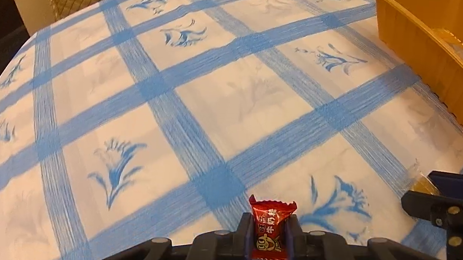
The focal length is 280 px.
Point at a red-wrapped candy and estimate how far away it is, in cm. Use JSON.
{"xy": [270, 215], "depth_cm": 14.6}
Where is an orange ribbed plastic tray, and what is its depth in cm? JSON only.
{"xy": [431, 21], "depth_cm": 32.8}
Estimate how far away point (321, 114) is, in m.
0.23
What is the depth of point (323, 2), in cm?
34.7
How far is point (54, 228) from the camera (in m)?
0.16
